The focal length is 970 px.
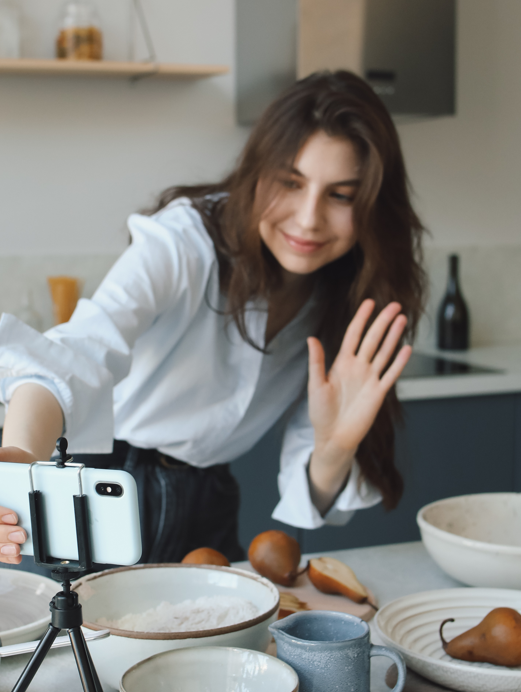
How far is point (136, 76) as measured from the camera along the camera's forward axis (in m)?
2.68

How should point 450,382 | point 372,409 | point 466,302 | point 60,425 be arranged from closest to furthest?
point 60,425, point 372,409, point 450,382, point 466,302

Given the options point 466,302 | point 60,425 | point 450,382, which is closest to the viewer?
point 60,425

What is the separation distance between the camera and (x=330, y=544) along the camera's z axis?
247 centimetres

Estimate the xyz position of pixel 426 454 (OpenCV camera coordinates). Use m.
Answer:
(0.44, 0.29, 2.60)

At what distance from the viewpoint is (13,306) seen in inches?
104

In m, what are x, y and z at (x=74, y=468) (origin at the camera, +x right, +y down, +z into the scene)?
(-0.14, 0.09, 0.70)

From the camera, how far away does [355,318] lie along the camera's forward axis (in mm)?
1372

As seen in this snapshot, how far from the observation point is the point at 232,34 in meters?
2.84

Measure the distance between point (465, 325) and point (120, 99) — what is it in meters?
1.30

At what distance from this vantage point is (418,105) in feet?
8.76

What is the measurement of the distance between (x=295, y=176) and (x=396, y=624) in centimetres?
65

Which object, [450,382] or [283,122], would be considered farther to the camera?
[450,382]

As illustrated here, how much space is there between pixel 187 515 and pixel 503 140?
2177mm

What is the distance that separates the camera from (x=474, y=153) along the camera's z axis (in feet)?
10.6

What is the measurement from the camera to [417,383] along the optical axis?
253cm

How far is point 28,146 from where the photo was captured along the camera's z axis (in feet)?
8.70

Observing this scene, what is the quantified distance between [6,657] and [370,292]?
31.3 inches

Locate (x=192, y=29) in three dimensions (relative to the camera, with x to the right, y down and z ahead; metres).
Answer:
(-0.20, -0.92, 2.80)

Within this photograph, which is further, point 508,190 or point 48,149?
point 508,190

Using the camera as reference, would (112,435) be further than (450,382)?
No

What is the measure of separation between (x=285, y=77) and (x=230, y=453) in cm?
130

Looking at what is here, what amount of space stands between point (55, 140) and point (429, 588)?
1881mm
